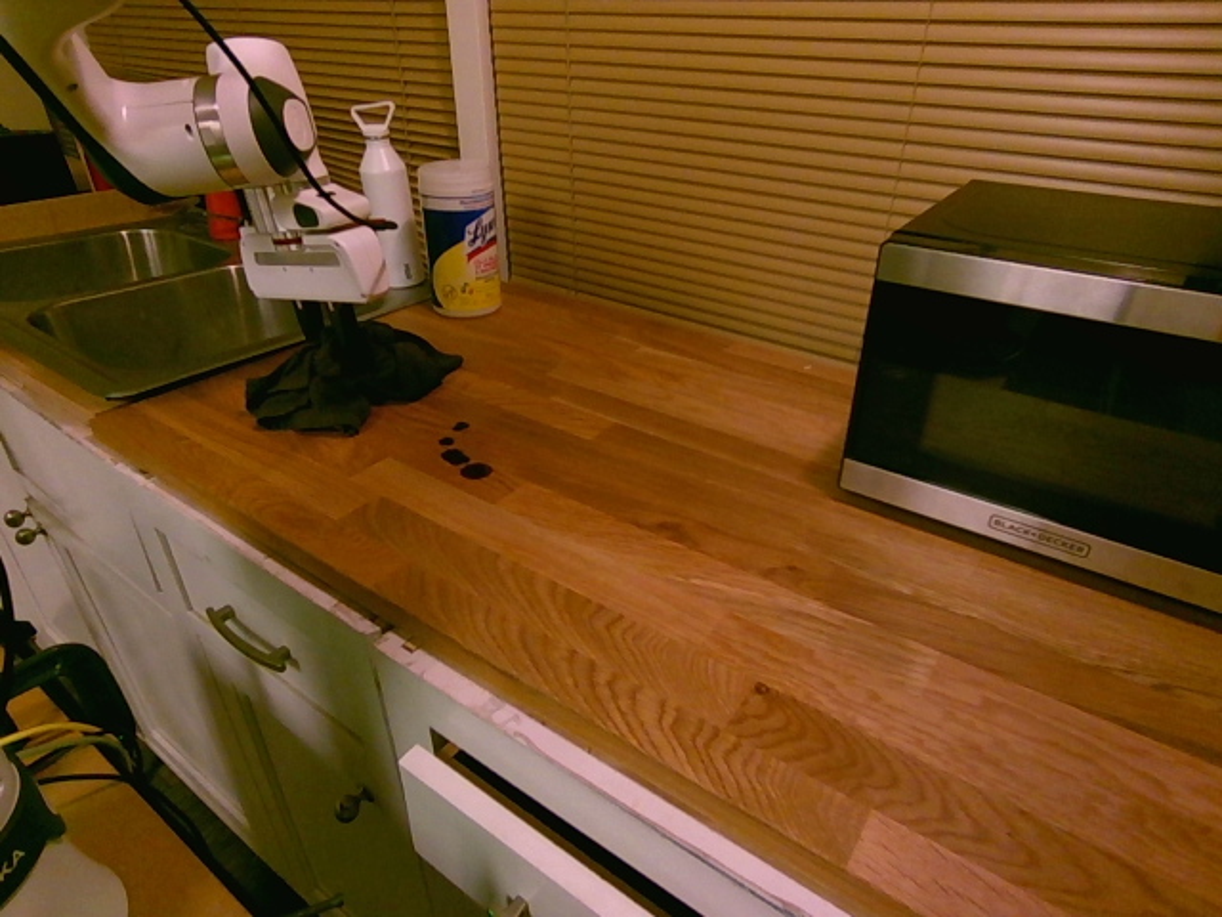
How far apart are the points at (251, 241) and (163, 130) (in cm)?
19.8
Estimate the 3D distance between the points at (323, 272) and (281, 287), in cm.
8.2
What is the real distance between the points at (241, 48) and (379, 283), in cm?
23.7
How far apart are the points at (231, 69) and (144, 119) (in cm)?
8.6
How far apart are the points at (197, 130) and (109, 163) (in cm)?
8.2
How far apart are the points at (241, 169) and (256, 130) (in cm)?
4.0
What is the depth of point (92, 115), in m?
0.605
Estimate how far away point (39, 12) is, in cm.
48.6
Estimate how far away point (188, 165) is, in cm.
65.9
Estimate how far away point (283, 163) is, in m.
0.680
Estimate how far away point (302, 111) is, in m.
0.704
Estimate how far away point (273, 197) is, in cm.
75.5
